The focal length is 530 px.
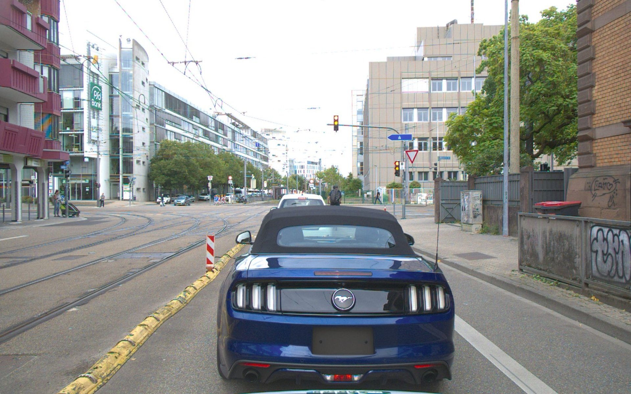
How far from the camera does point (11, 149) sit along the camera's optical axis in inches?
1015

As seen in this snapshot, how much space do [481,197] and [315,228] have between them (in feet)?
47.8

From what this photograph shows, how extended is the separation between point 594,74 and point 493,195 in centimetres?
619

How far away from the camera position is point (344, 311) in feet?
11.1

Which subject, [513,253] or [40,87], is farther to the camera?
[40,87]

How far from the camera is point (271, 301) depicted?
11.7ft

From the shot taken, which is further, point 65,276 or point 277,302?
point 65,276

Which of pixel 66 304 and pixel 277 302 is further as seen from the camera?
pixel 66 304

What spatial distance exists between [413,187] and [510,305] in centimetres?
6278

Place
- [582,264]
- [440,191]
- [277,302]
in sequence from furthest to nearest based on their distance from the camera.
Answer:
[440,191]
[582,264]
[277,302]

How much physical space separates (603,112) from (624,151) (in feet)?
3.64

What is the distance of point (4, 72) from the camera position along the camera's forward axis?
2453 cm

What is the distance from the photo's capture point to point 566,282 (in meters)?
8.10

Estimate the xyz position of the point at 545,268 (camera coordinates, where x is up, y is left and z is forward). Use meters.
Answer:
(-1.18, -3.73, 8.81)

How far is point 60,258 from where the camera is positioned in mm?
12928

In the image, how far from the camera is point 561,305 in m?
7.26

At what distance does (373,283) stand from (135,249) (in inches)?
495

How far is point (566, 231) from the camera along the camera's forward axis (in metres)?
8.11

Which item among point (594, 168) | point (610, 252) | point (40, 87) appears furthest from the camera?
point (40, 87)

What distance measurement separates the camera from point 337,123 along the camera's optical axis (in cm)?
2944

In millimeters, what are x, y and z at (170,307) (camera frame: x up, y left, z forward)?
(-1364, 1897, 6687)

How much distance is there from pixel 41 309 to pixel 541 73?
956 inches

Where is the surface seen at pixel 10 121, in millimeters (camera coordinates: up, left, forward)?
(3620, 16412, 28022)
